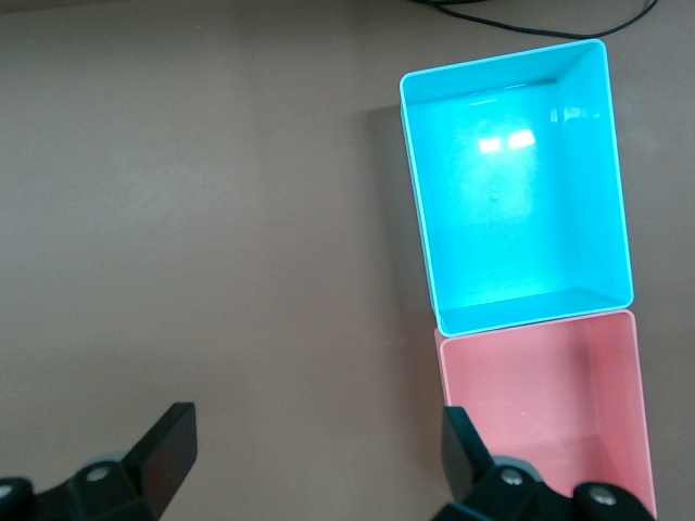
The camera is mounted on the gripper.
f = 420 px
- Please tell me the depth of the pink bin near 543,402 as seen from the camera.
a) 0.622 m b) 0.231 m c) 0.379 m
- a
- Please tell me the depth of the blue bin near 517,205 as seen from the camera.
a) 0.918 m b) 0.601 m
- b
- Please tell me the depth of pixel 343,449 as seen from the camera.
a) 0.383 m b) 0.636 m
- b
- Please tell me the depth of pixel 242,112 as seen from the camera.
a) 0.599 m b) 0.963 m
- a
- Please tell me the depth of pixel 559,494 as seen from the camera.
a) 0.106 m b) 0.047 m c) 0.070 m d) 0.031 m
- a
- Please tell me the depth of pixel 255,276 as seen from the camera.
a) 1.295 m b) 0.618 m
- b
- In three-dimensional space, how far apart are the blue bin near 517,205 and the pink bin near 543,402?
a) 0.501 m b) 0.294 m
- b
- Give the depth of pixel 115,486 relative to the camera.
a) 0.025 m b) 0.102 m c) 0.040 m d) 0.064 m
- b
